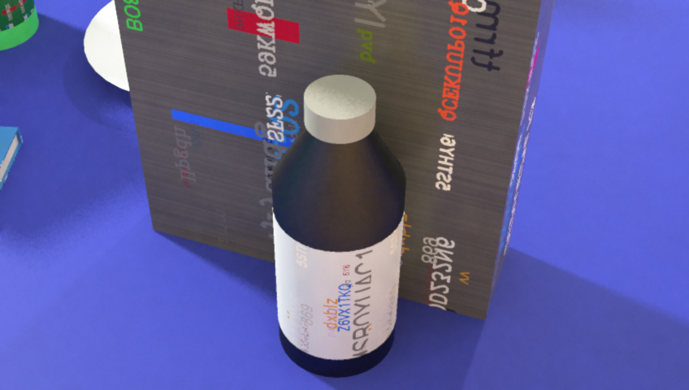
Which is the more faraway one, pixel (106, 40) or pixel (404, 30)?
pixel (106, 40)
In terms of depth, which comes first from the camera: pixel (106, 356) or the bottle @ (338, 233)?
the bottle @ (338, 233)
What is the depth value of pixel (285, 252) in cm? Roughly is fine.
~45 cm
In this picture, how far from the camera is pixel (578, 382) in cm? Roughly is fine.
~50 cm
